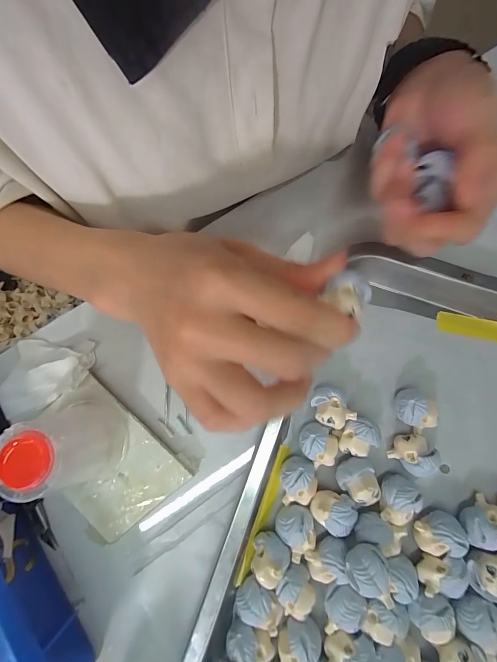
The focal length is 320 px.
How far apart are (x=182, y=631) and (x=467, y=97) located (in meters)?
0.353

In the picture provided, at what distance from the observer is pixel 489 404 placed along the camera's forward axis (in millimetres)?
225

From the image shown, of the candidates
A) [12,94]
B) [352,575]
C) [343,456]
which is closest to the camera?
[12,94]

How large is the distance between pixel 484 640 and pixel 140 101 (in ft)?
1.132

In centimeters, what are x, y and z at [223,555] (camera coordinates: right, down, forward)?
(-1.5, 13.6, 19.6)

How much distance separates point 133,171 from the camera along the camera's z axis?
0.187 m

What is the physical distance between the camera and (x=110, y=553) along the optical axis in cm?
21.8

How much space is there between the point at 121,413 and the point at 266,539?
0.414ft

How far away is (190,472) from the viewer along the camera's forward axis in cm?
21.9

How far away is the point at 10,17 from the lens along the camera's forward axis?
125 mm

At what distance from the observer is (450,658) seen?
0.594ft

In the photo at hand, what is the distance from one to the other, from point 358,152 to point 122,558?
0.350m

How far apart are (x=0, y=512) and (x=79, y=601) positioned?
0.080m

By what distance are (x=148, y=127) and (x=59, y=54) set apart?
44 millimetres

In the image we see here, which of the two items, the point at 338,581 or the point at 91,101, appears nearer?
the point at 91,101

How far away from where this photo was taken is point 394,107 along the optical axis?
0.662 ft

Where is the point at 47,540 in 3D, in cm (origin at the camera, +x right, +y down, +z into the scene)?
(-13.8, 14.4, 22.1)

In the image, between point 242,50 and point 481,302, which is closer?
point 242,50

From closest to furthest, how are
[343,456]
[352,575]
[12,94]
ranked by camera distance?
[12,94], [352,575], [343,456]

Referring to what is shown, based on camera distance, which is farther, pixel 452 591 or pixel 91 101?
pixel 452 591

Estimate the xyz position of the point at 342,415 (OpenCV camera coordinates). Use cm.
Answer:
(6.0, 5.4, 20.6)

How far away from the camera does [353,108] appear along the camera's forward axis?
0.217m

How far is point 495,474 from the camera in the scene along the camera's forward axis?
216mm
